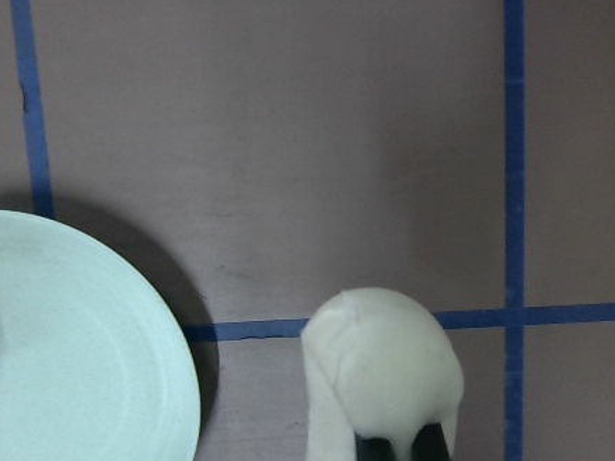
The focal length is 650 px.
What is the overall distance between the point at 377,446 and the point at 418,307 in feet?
0.17

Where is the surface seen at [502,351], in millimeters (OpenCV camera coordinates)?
(104, 65, 343)

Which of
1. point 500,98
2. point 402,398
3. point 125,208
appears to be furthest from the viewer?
point 125,208

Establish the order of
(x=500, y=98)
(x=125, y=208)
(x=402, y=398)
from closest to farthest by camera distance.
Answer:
1. (x=402, y=398)
2. (x=500, y=98)
3. (x=125, y=208)

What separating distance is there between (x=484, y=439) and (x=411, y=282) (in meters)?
0.10

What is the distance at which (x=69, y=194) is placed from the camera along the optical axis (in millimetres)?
344

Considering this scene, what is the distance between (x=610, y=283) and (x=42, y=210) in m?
0.30

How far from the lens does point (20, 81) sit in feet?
1.10

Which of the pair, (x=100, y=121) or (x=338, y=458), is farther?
(x=100, y=121)

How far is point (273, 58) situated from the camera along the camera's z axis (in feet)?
1.07

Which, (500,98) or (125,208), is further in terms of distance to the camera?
(125,208)

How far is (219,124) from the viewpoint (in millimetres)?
333

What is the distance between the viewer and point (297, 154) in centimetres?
33.3

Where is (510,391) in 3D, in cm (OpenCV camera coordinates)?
(11.0, 8.7, 34.7)

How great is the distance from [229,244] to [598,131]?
0.20 meters

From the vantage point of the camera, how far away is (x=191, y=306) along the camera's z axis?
35.0 centimetres

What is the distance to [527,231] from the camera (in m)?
0.33

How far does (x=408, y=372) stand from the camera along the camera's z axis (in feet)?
0.54

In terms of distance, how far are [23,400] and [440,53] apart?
28.7 centimetres

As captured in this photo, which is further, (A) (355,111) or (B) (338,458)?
(A) (355,111)

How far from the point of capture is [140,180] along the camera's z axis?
0.34 meters

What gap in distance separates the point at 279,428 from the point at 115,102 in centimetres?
19.3

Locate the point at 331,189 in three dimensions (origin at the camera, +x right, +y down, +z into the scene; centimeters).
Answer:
(1.2, -2.1, 33.5)
